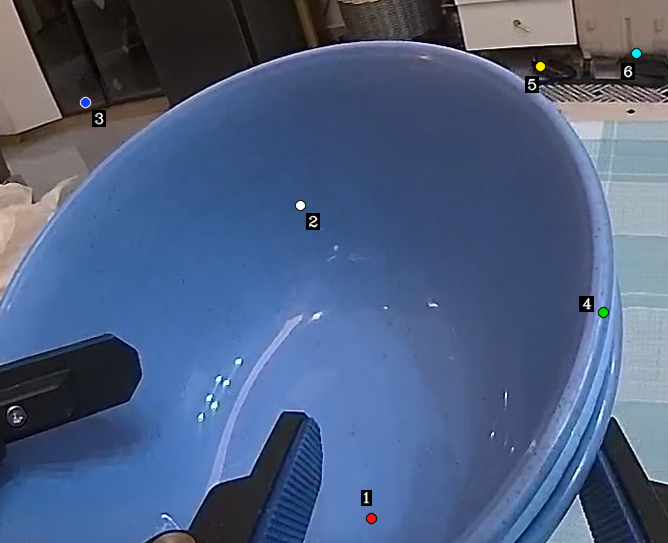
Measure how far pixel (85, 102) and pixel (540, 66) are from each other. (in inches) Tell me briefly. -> It's about 99.5 inches.
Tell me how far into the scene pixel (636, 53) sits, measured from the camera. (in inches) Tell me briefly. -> It's roughly 73.3 inches from the lens.
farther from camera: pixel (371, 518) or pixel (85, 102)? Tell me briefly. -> Pixel (85, 102).
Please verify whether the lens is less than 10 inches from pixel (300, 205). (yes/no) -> Yes.
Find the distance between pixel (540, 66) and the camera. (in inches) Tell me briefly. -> It's 81.0 inches away.
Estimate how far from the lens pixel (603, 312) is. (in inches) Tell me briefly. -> I'd say 3.9 inches.
